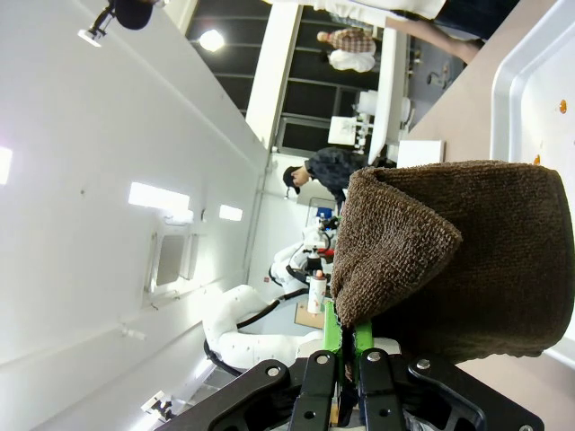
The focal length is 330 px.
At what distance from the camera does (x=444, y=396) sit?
0.079 metres

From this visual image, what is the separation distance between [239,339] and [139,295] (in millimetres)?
2104

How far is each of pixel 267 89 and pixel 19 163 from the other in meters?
5.433

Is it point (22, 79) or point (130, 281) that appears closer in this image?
point (22, 79)

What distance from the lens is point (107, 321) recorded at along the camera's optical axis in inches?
88.69

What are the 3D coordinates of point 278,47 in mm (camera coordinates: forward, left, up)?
(5914, 76, 3564)

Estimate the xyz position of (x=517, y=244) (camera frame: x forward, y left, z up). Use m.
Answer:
(0.108, -0.093, -0.008)

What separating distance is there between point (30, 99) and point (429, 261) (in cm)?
190.6

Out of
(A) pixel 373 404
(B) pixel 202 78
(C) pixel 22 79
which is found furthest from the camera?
(B) pixel 202 78

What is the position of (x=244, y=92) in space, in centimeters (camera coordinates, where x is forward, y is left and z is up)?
(610.6, 74.9, 261.6)

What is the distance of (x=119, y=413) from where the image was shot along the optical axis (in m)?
2.386

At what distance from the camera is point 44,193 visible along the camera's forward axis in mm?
1515

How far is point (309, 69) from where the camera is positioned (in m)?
6.432

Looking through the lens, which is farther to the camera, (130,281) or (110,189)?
(130,281)

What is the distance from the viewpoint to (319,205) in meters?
6.313

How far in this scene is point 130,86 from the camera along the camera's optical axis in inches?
82.73

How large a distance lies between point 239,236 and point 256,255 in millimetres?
841

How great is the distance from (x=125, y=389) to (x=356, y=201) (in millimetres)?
3159

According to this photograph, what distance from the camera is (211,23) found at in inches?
233.63

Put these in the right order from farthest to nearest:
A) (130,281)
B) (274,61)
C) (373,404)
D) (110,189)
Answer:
(274,61), (130,281), (110,189), (373,404)

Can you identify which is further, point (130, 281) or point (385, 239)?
point (130, 281)

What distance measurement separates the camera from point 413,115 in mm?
4078

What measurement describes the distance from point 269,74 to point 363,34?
2111 millimetres
